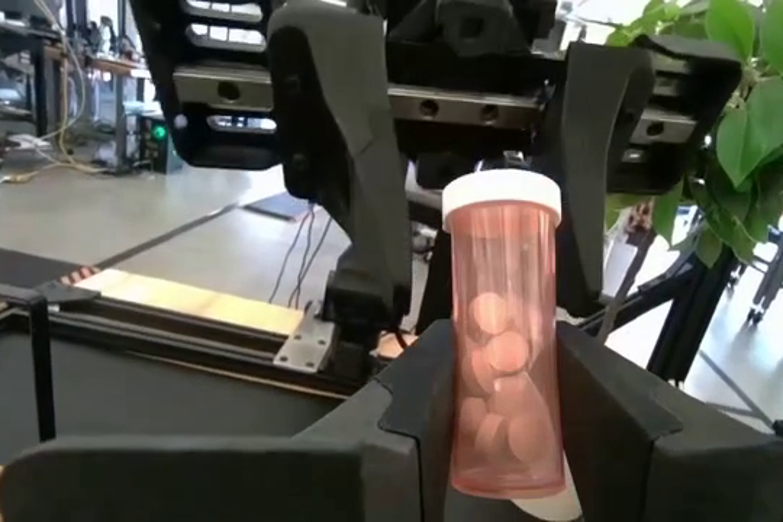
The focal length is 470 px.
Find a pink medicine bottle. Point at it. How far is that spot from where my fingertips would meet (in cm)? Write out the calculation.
Where the fingertips would meet: at (498, 348), depth ≈ 11.0 cm
Pink medicine bottle: at (500, 203), depth ≈ 9.7 cm
Ahead = object depth − fingertip depth = 9.7 − 11.0 = -1.3 cm
Right of the fingertips ≈ -0.1 cm
Down from the fingertips ≈ -3.2 cm
Total distance = √(ahead² + right² + down²) = √((-1.3)² + (-0.1)² + (-3.2)²) = 3.5 cm
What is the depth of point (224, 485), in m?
0.035
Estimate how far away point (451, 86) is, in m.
0.156
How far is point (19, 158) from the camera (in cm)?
370.4
